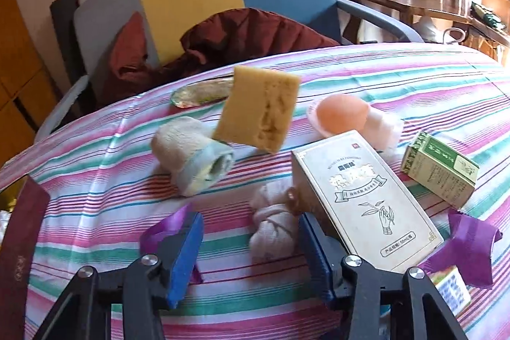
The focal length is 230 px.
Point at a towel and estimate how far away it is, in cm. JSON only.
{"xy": [197, 161], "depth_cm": 17.2}
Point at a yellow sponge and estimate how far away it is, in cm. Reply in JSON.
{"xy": [258, 110], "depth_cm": 17.8}
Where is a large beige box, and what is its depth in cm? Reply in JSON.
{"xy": [360, 202], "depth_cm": 10.8}
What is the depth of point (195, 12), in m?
0.706
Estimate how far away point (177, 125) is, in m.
0.197
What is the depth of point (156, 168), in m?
0.221
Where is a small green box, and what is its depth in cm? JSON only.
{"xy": [429, 161], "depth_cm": 13.7}
